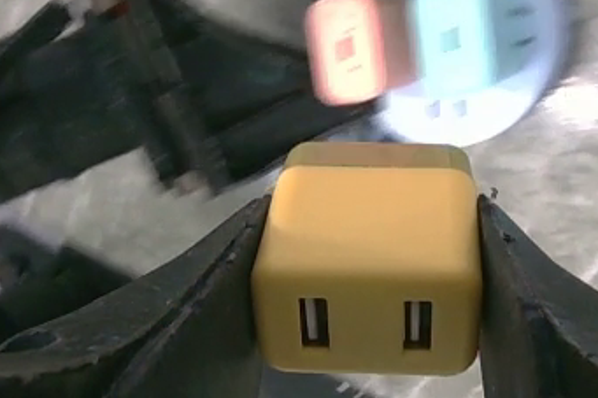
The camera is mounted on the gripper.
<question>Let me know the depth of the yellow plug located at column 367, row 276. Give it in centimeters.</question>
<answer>11.6 cm.</answer>
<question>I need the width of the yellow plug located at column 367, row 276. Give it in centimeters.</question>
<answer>3.8 cm.</answer>
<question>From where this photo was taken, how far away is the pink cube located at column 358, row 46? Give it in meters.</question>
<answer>0.268 m.</answer>
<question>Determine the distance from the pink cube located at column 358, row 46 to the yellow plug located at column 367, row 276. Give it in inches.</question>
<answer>6.4 in.</answer>
